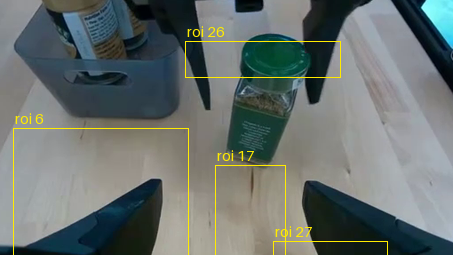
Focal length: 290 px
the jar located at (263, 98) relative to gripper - 30 mm right, 21 mm up and 90 mm forward
